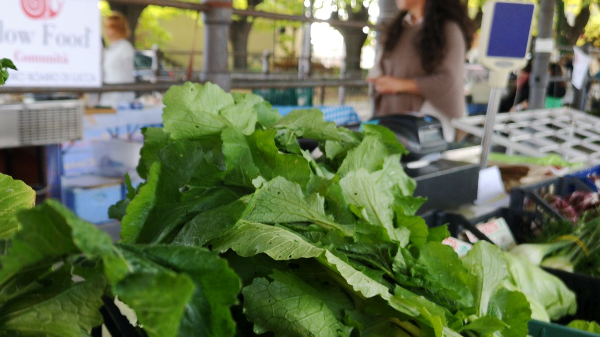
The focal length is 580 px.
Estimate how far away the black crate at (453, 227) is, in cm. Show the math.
Endpoints: (422, 214), (493, 243)
Real size ≈ 26.9 cm
Size in the image = √((493 − 422)² + (243 − 214)²) = 77 px
Depth = focal length × real size ÷ size in the image = 580 × 26.9 ÷ 77 = 202.6 cm
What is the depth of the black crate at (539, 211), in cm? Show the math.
Endpoints: (508, 213), (595, 190)
Real size ≈ 36.7 cm
Size in the image = √((595 − 508)² + (213 − 190)²) = 90 px
Depth = focal length × real size ÷ size in the image = 580 × 36.7 ÷ 90 = 236.5 cm
